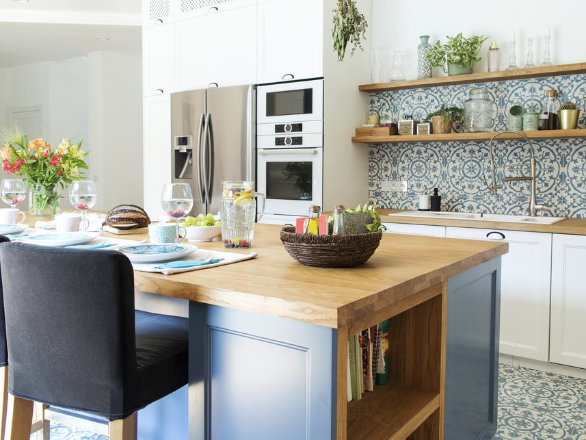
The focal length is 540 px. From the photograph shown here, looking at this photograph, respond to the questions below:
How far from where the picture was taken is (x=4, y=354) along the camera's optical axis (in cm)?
158

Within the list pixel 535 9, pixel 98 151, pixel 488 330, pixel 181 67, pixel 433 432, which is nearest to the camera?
pixel 433 432

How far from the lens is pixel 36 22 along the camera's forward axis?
5.54 m

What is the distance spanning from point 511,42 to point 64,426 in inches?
130

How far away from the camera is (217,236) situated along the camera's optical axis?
2114mm

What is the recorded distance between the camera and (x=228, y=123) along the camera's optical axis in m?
4.03

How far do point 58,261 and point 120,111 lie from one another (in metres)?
6.42

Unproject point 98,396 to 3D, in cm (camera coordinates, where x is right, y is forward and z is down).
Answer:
(-45, 127, 40)

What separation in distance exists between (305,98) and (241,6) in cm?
93

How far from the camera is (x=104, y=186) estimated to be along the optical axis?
700cm

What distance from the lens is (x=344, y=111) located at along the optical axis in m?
3.81

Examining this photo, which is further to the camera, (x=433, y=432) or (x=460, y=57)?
(x=460, y=57)

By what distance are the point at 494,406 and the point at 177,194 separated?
4.69 ft

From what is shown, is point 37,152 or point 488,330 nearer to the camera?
point 488,330

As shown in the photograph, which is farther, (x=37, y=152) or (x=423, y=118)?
(x=423, y=118)

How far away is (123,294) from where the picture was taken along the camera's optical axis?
120cm

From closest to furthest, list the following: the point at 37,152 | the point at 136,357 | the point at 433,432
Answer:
the point at 136,357 → the point at 433,432 → the point at 37,152

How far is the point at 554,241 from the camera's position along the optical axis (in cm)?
282

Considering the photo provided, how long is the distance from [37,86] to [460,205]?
6613mm

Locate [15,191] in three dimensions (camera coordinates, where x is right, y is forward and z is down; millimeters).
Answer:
(-1198, 2405, -121)

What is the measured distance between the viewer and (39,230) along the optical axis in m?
2.26

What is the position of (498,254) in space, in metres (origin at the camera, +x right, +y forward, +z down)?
(0.73, 1.90, 0.12)

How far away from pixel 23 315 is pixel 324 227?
2.58 feet
